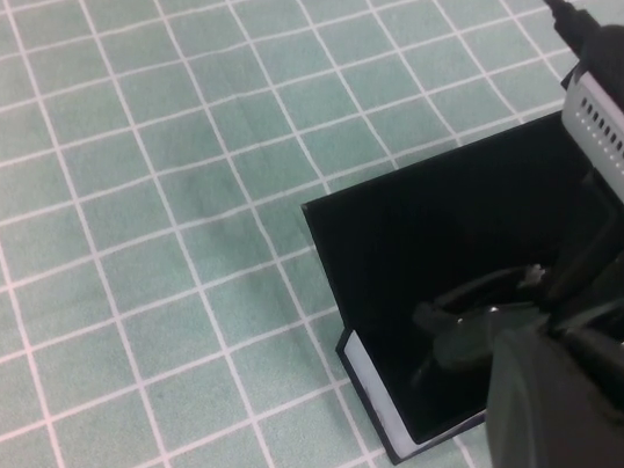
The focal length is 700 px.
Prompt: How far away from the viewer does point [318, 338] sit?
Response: Approximately 0.394 meters

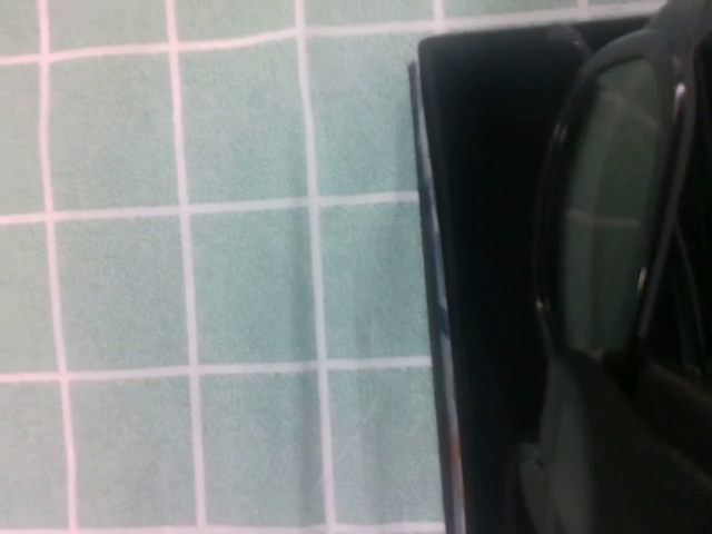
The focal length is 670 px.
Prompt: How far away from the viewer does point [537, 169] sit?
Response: Approximately 0.196 meters

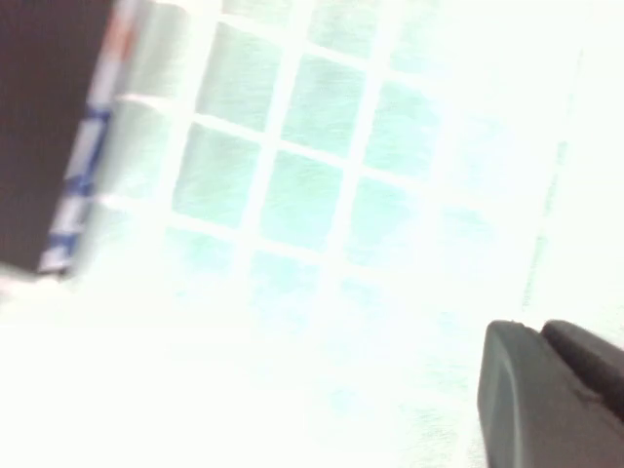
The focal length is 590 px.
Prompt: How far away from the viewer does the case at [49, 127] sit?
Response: Approximately 0.222 meters

